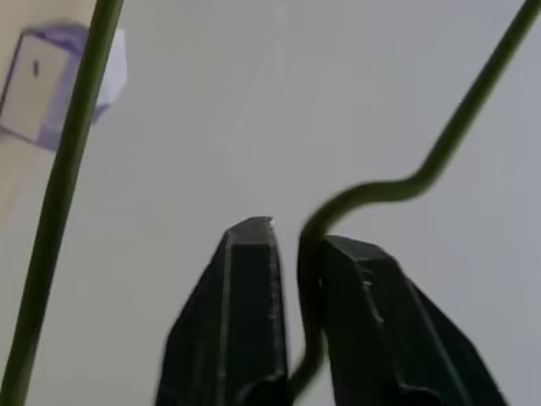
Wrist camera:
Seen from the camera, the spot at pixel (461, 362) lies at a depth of 2.7 inches.
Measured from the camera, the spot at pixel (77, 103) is 3.5 inches away.
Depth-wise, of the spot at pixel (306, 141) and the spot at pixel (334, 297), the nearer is the spot at pixel (334, 297).
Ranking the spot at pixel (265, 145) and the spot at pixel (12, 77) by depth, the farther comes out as the spot at pixel (265, 145).
